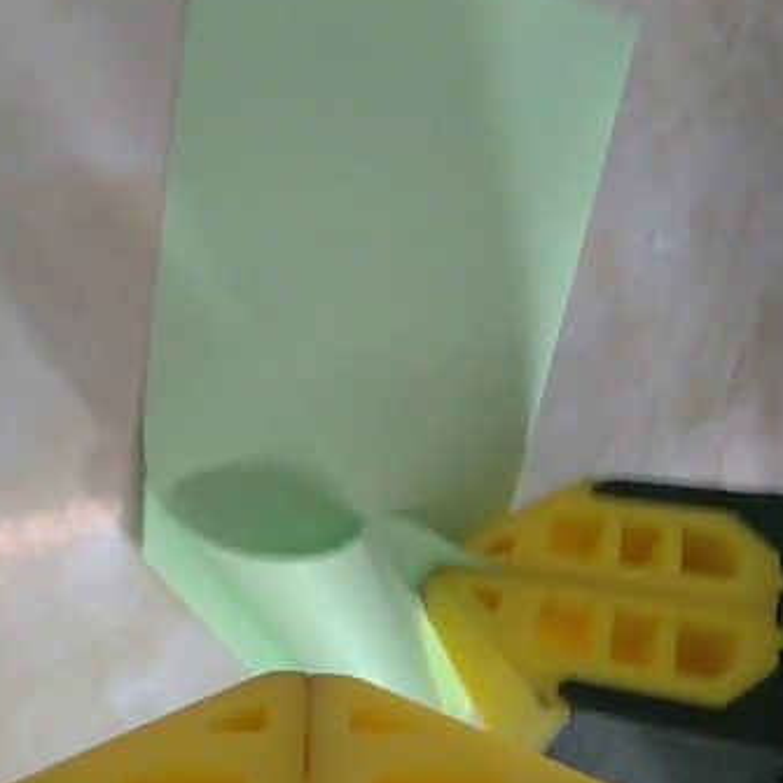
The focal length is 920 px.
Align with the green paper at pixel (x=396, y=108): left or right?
Right, no doubt.
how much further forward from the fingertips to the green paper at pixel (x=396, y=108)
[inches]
3 inches ahead.
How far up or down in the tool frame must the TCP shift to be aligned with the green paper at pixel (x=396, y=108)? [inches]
It's 2 inches up.
